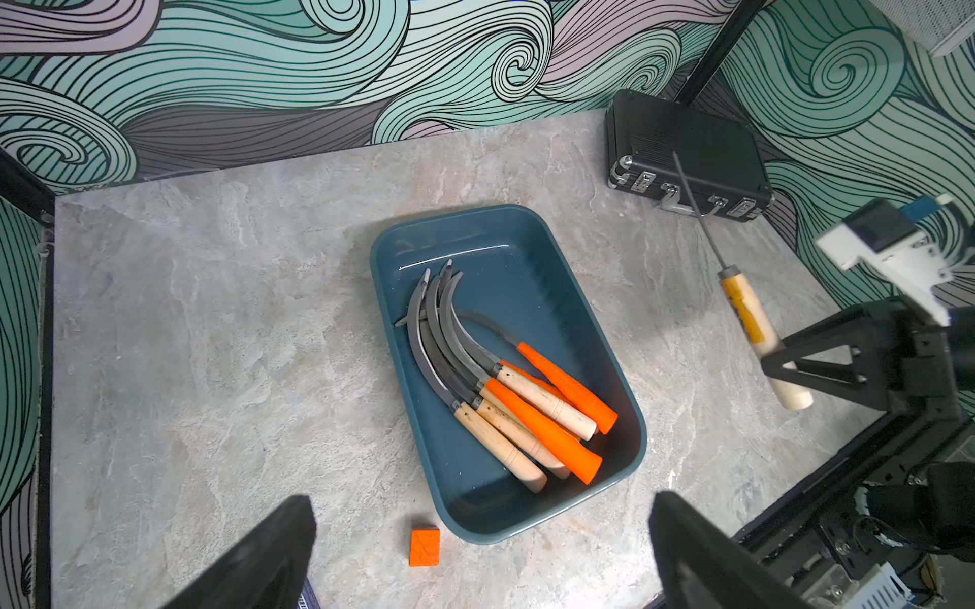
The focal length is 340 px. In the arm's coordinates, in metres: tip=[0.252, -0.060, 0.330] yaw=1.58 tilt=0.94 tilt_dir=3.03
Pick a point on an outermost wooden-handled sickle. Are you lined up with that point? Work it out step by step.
Outermost wooden-handled sickle: pixel (489, 436)
Where the gripper would land, going straight down: (437, 494)
Offset right in the image ≈ 0.062 m
Offset up in the image ≈ 0.056 m
Image right, in the arm's axes = (cos(yaw), sin(yaw)) = (cos(1.58), sin(1.58)) = (-0.009, 1.000)
Image up, in the arm's axes = (-sin(yaw), cos(yaw)) = (-1.000, -0.009)
Move = offset right * image right + offset up * image up = 0.062 * (-0.009, 1.000) + 0.056 * (-1.000, -0.009) = (-0.057, 0.061) m
New position = tip + move = (0.252, -0.060) + (-0.057, 0.061) = (0.195, 0.001) m
Length of the move = sqrt((-0.057)^2 + 0.061^2) = 0.083 m
Lined up (within 0.02 m)? 0.083 >= 0.02, so no
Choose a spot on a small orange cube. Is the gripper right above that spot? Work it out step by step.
Small orange cube: pixel (424, 540)
Where the gripper would land, going straight down: (437, 494)
Offset right in the image ≈ -0.008 m
Offset up in the image ≈ -0.039 m
Image right, in the arm's axes = (cos(yaw), sin(yaw)) = (cos(1.58), sin(1.58)) = (-0.009, 1.000)
Image up, in the arm's axes = (-sin(yaw), cos(yaw)) = (-1.000, -0.009)
Move = offset right * image right + offset up * image up = -0.008 * (-0.009, 1.000) + (-0.039) * (-1.000, -0.009) = (0.039, -0.008) m
New position = tip + move = (0.252, -0.060) + (0.039, -0.008) = (0.291, -0.068) m
Length of the move = sqrt(0.039^2 + (-0.008)^2) = 0.040 m
Lined up (within 0.02 m)? 0.040 >= 0.02, so no
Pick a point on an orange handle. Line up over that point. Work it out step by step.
Orange handle: pixel (580, 396)
Where the gripper would land, going straight down: (437, 494)
Offset right in the image ≈ 0.173 m
Offset up in the image ≈ 0.099 m
Image right, in the arm's axes = (cos(yaw), sin(yaw)) = (cos(1.58), sin(1.58)) = (-0.009, 1.000)
Image up, in the arm's axes = (-sin(yaw), cos(yaw)) = (-1.000, -0.009)
Move = offset right * image right + offset up * image up = 0.173 * (-0.009, 1.000) + 0.099 * (-1.000, -0.009) = (-0.101, 0.172) m
New position = tip + move = (0.252, -0.060) + (-0.101, 0.172) = (0.151, 0.112) m
Length of the move = sqrt((-0.101)^2 + 0.172^2) = 0.199 m
Lined up to begin with (within 0.02 m)? 0.199 >= 0.02, so no
